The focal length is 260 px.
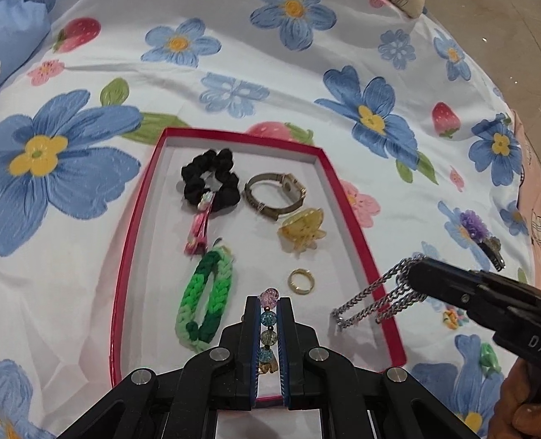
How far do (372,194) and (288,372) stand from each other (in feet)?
1.055

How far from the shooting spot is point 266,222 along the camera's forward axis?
9.98 inches

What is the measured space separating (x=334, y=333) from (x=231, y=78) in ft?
1.281

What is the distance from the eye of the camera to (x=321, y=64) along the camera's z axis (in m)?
0.453

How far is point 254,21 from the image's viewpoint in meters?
0.376

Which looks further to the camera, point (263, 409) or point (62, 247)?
point (62, 247)

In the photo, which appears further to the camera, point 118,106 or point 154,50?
point 154,50

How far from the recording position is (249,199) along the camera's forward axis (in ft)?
0.859

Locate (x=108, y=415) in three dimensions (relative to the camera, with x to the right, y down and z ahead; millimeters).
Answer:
(-44, 51, 42)

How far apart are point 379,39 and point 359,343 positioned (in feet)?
1.986

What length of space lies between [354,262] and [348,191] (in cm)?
12.2

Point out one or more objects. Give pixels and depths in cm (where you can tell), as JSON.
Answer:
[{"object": "red-rimmed tray", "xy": [136, 233], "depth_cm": 18.8}, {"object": "purple-flower clip", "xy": [479, 233], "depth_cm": 40.4}, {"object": "silver chain", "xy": [378, 299]}, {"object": "flowered bedsheet", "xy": [72, 225], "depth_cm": 17.4}, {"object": "beaded bracelet", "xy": [269, 320]}, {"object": "black scrunchie", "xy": [209, 179], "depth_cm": 25.1}]

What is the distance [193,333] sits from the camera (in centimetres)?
15.1

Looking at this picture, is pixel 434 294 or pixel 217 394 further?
pixel 434 294

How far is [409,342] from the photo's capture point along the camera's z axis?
203 millimetres

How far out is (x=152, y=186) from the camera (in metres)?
0.231

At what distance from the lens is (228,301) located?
0.185m

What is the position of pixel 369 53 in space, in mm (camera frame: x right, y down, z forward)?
(225, -382, 459)
